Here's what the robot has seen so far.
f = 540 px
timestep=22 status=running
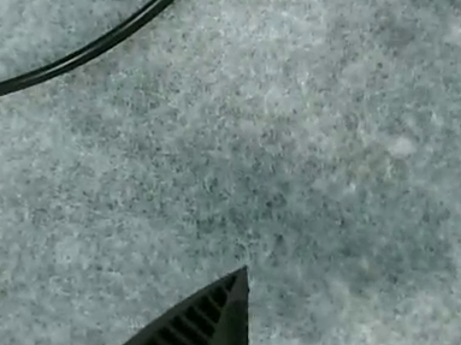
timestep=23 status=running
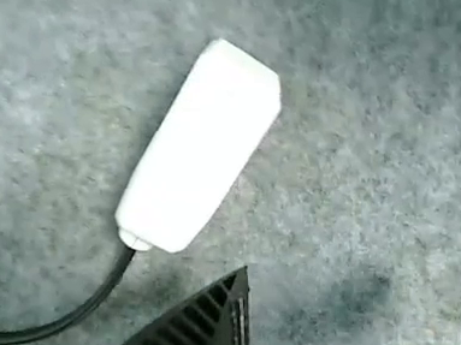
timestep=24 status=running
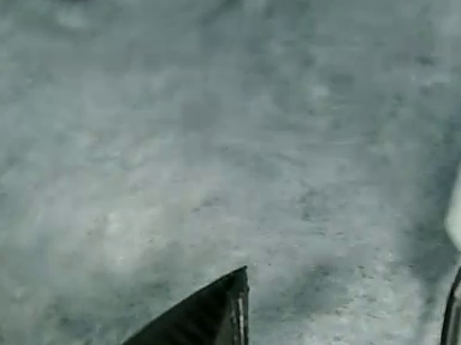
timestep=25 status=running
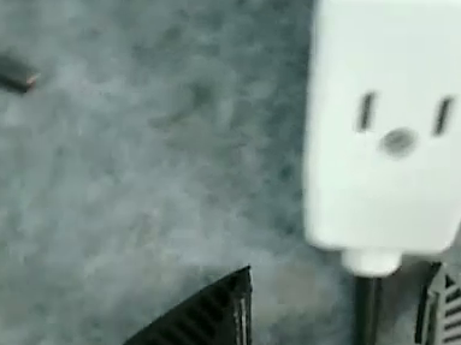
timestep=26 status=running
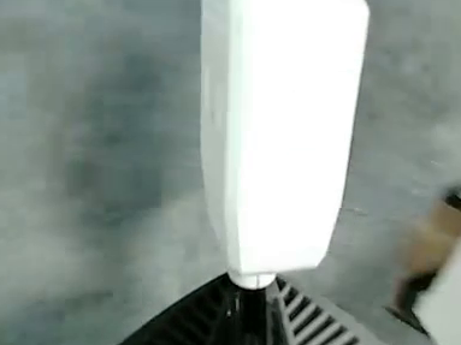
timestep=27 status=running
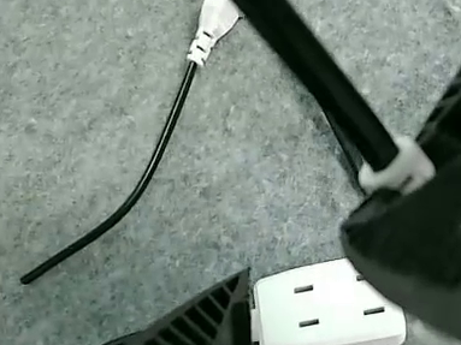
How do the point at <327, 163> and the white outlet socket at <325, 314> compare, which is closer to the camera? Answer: The white outlet socket at <325, 314>
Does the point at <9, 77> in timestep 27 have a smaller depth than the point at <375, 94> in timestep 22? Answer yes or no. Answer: No
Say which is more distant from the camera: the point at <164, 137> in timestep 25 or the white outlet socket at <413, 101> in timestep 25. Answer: The point at <164, 137> in timestep 25
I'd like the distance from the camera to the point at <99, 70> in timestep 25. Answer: Approx. 11.1 cm
